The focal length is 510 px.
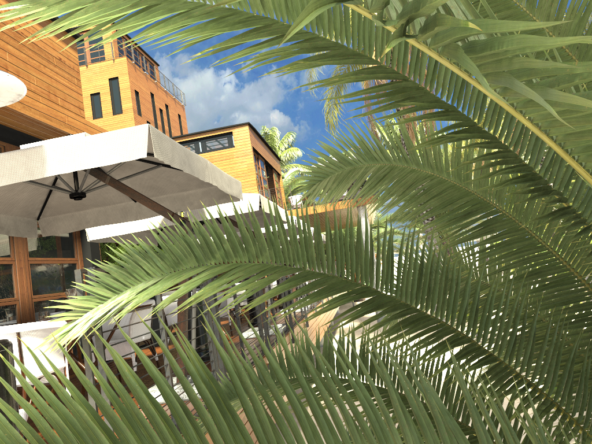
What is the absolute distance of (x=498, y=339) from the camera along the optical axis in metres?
1.61

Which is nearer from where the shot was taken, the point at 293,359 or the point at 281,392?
the point at 293,359

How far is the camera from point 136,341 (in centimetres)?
479

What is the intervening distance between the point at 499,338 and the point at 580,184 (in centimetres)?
54

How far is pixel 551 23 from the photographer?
258 mm

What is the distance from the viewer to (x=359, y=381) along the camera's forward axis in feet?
3.45

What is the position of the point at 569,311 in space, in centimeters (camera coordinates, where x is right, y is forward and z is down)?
(95, 178, 35)

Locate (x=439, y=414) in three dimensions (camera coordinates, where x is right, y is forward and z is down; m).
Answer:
(0.30, 1.08, 0.43)

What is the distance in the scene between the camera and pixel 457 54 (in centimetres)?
45

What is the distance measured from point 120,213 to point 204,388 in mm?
5087

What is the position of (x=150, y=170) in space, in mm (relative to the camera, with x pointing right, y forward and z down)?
(-1399, 4914, -397)

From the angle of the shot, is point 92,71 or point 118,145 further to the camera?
point 92,71

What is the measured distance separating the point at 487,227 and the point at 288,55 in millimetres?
1161

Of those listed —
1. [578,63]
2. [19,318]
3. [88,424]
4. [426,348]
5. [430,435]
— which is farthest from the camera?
[19,318]

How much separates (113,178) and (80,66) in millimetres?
30248

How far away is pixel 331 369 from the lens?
1.06 meters

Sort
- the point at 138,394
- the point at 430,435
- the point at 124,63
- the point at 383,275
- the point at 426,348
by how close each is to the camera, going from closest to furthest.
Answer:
the point at 138,394, the point at 430,435, the point at 383,275, the point at 426,348, the point at 124,63

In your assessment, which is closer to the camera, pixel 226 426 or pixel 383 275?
pixel 226 426

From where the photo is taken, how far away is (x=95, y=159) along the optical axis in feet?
10.5

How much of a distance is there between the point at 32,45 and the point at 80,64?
28.9m

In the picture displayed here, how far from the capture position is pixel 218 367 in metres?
3.91

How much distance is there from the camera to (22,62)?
6336 millimetres

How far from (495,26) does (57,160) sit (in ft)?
10.9
